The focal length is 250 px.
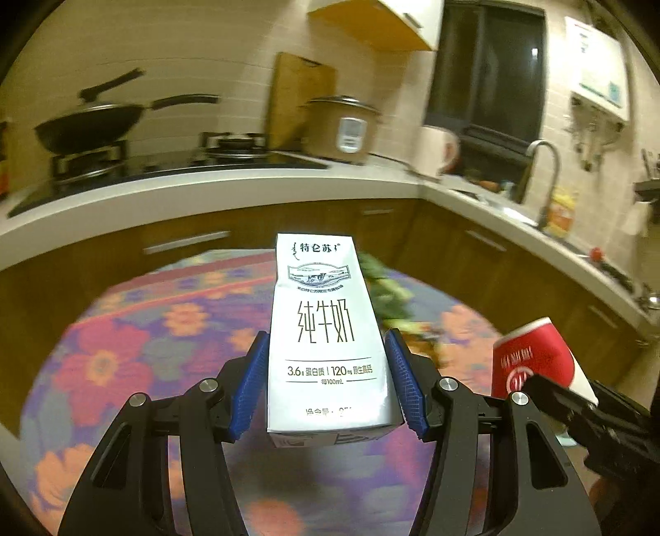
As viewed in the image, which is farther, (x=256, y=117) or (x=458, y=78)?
(x=458, y=78)

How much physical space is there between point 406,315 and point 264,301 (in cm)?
17.2

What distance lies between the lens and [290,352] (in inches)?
4.29

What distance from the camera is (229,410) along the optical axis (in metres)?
0.068

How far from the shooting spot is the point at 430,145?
2.948 ft

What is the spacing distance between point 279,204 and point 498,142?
4.166 feet

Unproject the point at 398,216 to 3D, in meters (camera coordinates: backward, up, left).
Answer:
(-0.782, 0.182, -0.219)

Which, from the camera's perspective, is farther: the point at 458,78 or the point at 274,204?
the point at 458,78

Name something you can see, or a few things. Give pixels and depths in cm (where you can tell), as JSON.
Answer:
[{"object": "wok", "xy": [87, 128]}, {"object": "white milk carton", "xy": [326, 330], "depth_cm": 12.0}, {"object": "rice cooker", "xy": [342, 128], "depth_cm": 74.5}, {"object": "sink tap", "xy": [556, 165]}, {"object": "floral table", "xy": [136, 355], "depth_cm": 19.1}, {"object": "kitchen counter", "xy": [206, 194], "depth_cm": 34.3}]

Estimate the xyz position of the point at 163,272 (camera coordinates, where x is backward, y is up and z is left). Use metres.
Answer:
(-0.310, 0.001, 0.240)

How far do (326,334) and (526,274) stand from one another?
78.8 centimetres

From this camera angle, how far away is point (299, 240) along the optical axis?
17.3 cm

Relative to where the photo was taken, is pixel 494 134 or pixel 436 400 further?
pixel 494 134

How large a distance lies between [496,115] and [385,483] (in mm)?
1578

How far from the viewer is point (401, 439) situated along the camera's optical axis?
175mm

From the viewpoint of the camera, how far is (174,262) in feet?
1.173

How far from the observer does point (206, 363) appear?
20.9 centimetres

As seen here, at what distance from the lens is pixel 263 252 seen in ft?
1.332
